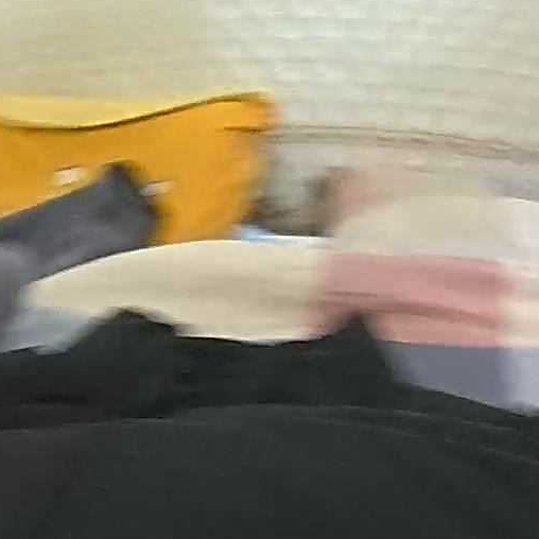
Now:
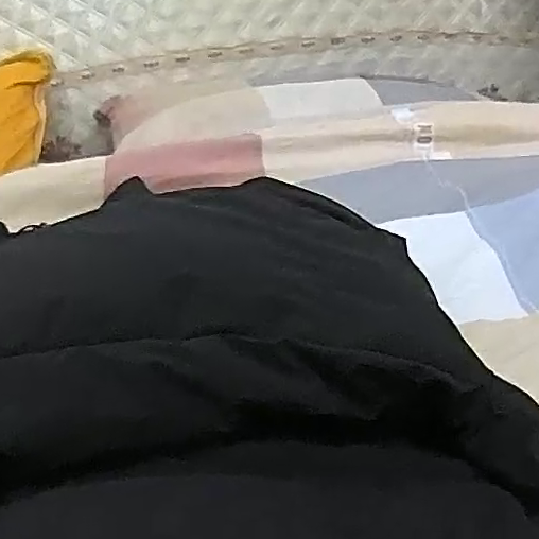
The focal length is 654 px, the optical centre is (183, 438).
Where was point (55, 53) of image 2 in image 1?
[281, 100]
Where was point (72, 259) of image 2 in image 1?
[285, 536]
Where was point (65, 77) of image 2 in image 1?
[288, 130]
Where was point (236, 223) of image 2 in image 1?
[537, 532]
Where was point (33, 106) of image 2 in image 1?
[246, 156]
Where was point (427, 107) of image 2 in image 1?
out of view
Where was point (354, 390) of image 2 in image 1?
out of view
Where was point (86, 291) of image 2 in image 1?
out of view
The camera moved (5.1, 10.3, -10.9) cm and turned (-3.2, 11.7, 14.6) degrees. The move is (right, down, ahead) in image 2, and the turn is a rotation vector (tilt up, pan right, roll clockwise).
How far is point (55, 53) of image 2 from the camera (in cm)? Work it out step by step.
Match in image 1: (281, 100)
Lens distortion: too large to triangulate
Estimated depth ~ 97.2 cm
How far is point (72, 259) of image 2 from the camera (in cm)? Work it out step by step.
Match in image 1: (285, 536)
Lens distortion: too large to triangulate
Estimated depth ~ 30.9 cm
